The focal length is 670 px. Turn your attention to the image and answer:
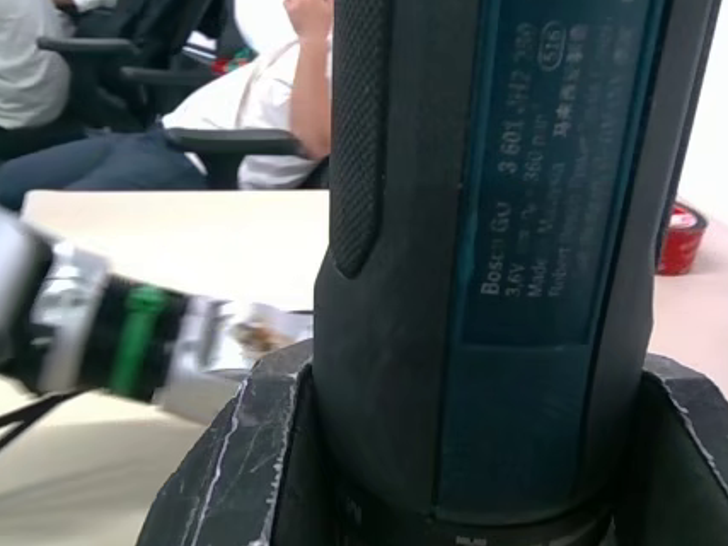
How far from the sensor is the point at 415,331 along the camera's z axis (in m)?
0.062

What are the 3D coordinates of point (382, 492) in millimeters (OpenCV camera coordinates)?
(2, 23, 71)

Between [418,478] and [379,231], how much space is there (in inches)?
1.02

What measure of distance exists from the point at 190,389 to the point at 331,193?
250mm

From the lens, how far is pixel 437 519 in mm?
70

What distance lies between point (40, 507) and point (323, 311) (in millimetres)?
312

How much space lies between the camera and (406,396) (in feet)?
0.212

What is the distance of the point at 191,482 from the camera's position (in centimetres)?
6.4

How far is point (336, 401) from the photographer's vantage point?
7.1 centimetres

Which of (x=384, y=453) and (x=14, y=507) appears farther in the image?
(x=14, y=507)

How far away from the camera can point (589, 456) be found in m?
0.069

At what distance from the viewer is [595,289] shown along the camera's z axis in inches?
2.38

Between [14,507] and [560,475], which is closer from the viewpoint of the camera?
[560,475]

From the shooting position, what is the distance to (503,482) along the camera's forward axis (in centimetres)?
6.7

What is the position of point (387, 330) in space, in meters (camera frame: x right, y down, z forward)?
(0.002, 0.005, 0.063)

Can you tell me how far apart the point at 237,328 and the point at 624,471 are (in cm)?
25.1

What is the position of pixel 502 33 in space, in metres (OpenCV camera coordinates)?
(0.011, -0.019, 0.054)

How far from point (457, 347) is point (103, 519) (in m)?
0.312

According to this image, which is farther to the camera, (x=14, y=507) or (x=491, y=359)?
(x=14, y=507)

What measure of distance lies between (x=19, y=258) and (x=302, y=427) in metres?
0.259

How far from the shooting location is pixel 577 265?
0.059m
